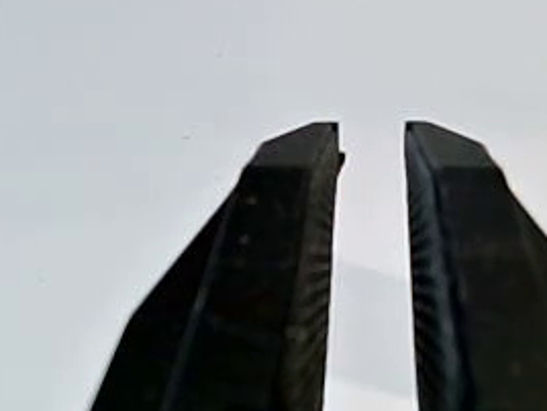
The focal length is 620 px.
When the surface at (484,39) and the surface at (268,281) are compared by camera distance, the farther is the surface at (484,39).
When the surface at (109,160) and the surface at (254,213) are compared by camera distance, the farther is the surface at (109,160).
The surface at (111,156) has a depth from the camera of 27.5 cm.
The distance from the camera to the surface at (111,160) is 27.4 cm.
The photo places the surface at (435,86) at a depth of 29.5 cm.
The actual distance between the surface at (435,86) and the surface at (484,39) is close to 4.9 cm.
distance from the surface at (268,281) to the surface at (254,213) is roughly 1.1 cm
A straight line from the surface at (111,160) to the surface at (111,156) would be 0.2 cm long.
